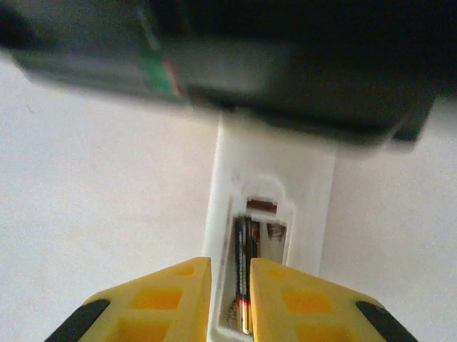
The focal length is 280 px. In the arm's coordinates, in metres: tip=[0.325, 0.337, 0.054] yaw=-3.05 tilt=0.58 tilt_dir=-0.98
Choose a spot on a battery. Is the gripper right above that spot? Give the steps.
Battery: pixel (244, 275)
Going straight down, the gripper lands at: (244, 257)
Gap right in the image ≈ 0.000 m
Gap up in the image ≈ -0.007 m
Image right, in the arm's axes = (cos(yaw), sin(yaw)) = (cos(-3.05), sin(-3.05)) = (-0.996, -0.091)
Image up, in the arm's axes = (-sin(yaw), cos(yaw)) = (0.091, -0.996)
Move = gap right × image right + gap up × image up = 0.000 × (-0.996, -0.091) + (-0.007) × (0.091, -0.996) = (-0.001, 0.007) m
Goal = tip + move = (0.325, 0.337) + (-0.001, 0.007) = (0.324, 0.344) m
Distance to move = √((-0.001)² + 0.007²) = 0.007 m
Lined up (within 0.02 m)? 0.007 < 0.02, so yes
